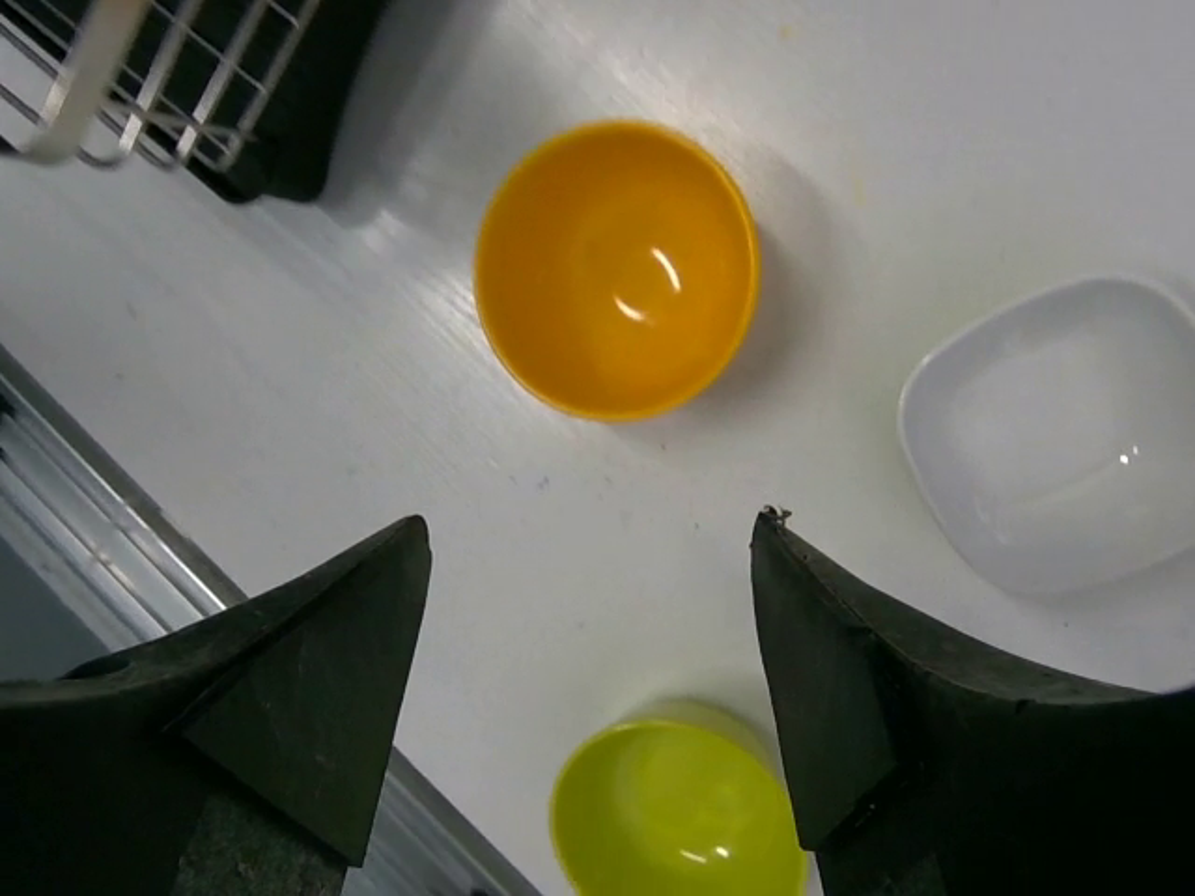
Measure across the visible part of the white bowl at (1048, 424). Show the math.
Real size ≈ 11.1 cm
Edges: (1047, 294), (1047, 594)
Apparent size = 594 - 294 = 300 px
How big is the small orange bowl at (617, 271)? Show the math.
Real size ≈ 11.0 cm
Edges: (617, 122), (617, 420)
Apparent size = 420 - 122 = 298 px
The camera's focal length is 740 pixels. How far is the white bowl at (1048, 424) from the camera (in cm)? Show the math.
Depth = focal length × real size / apparent size = 740 × 11.1 / 300 = 27.4 cm
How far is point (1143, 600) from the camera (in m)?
0.29
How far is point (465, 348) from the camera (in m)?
0.36
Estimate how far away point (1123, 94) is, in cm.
26.9
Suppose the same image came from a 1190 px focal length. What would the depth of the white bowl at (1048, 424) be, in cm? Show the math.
Depth = focal length × real size / apparent size = 1190 × 11.1 / 300 = 44.0 cm
